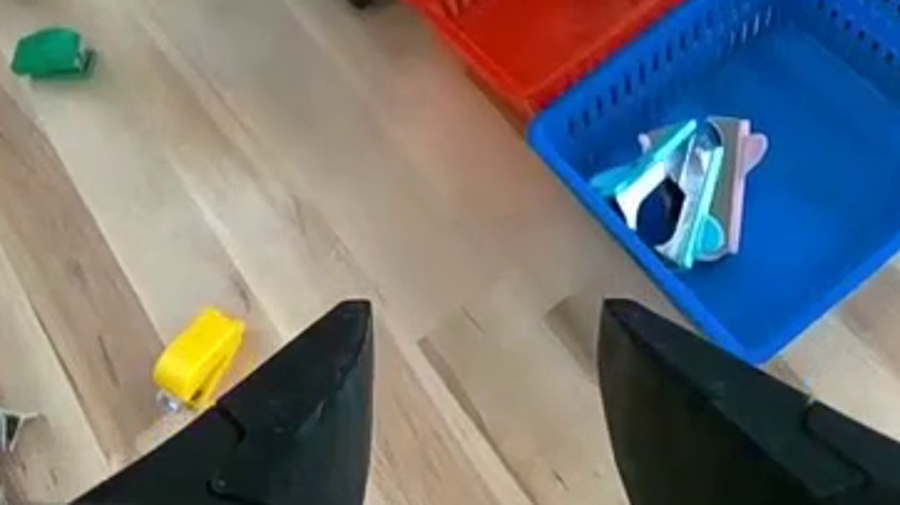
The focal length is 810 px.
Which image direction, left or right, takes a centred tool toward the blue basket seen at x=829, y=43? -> Right.
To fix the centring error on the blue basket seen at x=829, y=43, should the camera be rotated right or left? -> Right.
